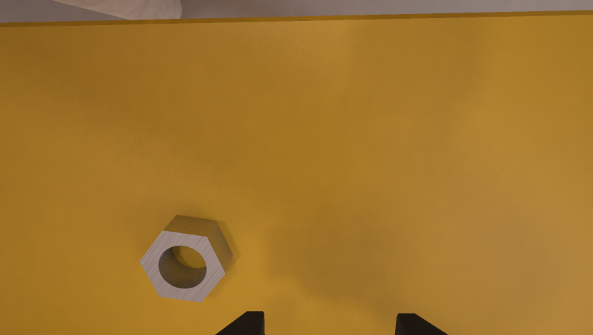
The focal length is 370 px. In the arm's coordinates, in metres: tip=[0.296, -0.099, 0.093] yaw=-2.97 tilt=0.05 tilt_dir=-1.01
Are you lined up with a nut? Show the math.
Nut: at (181, 275)
Spot straight below the gripper: (322, 245)
Offset right in the image ≈ -0.065 m
Offset up in the image ≈ -0.012 m
Image right, in the arm's axes = (cos(yaw), sin(yaw)) = (cos(-2.97), sin(-2.97)) = (-0.985, -0.171)
Image up, in the arm's axes = (-sin(yaw), cos(yaw)) = (0.171, -0.985)
Move = offset right × image right + offset up × image up = -0.065 × (-0.985, -0.171) + (-0.012) × (0.171, -0.985) = (0.062, 0.023) m
Target = tip + move = (0.296, -0.099) + (0.062, 0.023) = (0.358, -0.076) m
Length of the move = √(0.062² + 0.023²) = 0.066 m
Lined up (within 0.02 m)? 0.066 ≥ 0.02, so no
